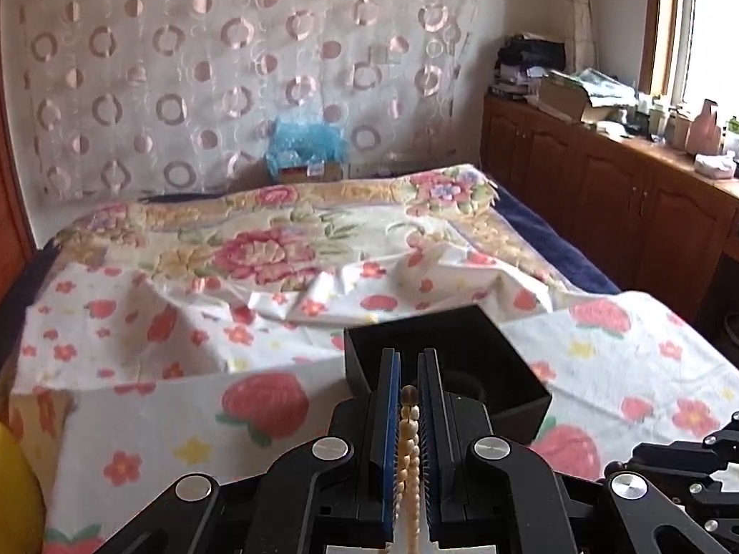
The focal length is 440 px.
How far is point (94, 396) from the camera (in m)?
0.327
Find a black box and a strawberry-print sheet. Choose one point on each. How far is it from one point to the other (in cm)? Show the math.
Black box: pixel (483, 368), depth ≈ 39.4 cm
Strawberry-print sheet: pixel (626, 371), depth ≈ 40.9 cm
Offset across the image ≈ 15.9 cm
Depth offset = 40.9 - 39.4 = 1.5 cm
Total distance = √(offset across the image² + depth offset²) = √(15.9² + 1.5²) = 16.0 cm
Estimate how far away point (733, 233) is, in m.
1.128
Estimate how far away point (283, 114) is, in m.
2.003
